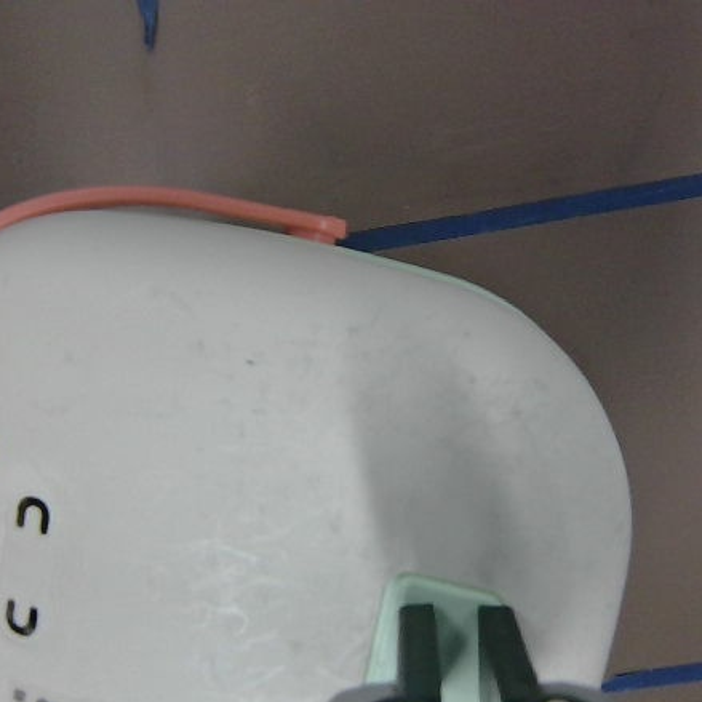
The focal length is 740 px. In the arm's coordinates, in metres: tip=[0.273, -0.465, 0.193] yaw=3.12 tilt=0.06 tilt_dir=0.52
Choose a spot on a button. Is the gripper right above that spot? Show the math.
Button: at (400, 600)
Where the gripper would land: (455, 648)
Offset right in the picture ≈ -0.012 m
Offset up in the picture ≈ 0.009 m
Picture right, in the arm's axes = (cos(yaw), sin(yaw)) = (cos(3.12), sin(3.12)) = (-1.000, 0.022)
Picture up, in the arm's axes = (-sin(yaw), cos(yaw)) = (-0.022, -1.000)
Move = offset right × picture right + offset up × picture up = -0.012 × (-1.000, 0.022) + 0.009 × (-0.022, -1.000) = (0.012, -0.009) m
New position = tip + move = (0.273, -0.465) + (0.012, -0.009) = (0.285, -0.474) m
Distance to move = √(0.012² + (-0.009)²) = 0.015 m
Lined up (within 0.02 m)? 0.015 < 0.02, so yes
